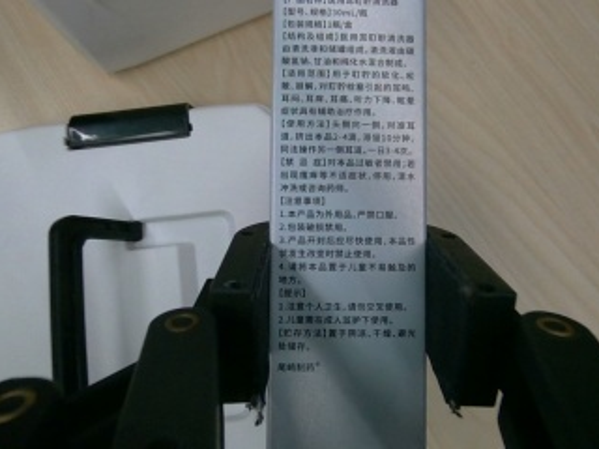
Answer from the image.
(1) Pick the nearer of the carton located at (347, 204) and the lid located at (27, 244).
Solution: carton
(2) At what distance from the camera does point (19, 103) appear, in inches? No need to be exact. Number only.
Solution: 10
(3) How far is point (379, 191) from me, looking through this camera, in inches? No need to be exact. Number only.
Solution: 3
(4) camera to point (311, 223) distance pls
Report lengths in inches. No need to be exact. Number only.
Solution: 3
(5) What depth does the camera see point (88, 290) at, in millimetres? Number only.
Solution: 213
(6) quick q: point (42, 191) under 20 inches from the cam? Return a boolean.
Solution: true
